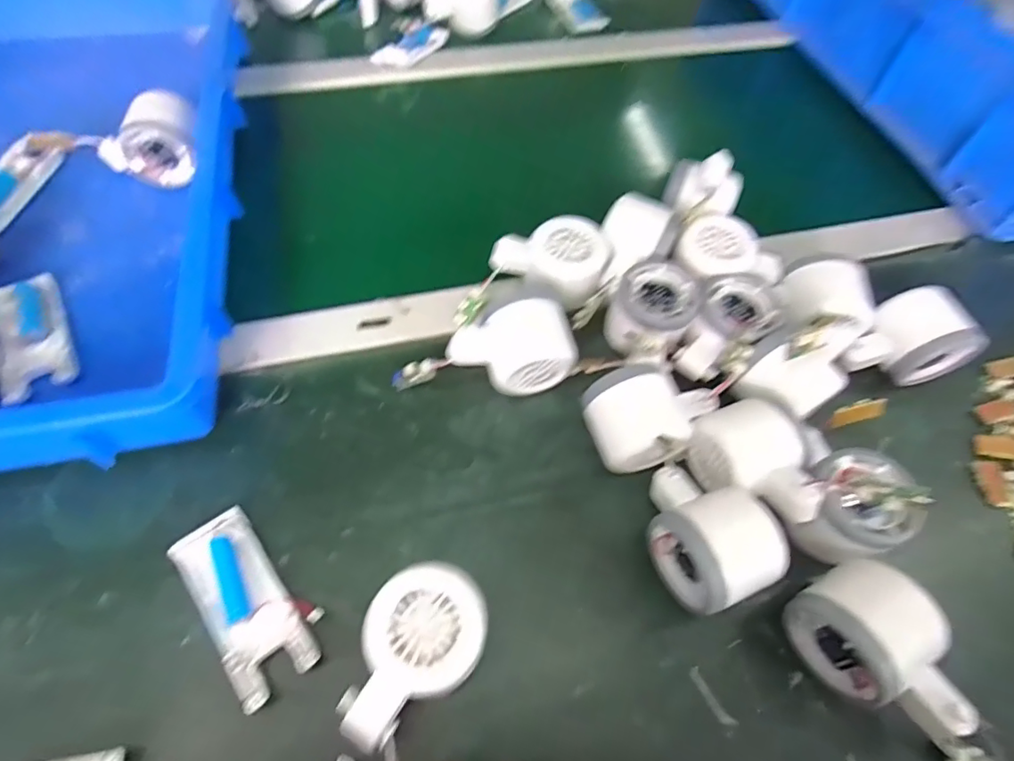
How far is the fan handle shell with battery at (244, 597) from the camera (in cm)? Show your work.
Endpoints: (226, 510), (304, 673)
True span ≈ 10.3 cm
Span in pixels = √((304 - 226)² + (673 - 510)²) = 181 px
Focal length ≈ 530 px
Depth = focal length · true span / span in pixels = 530 · 10.3 / 181 = 30.2 cm
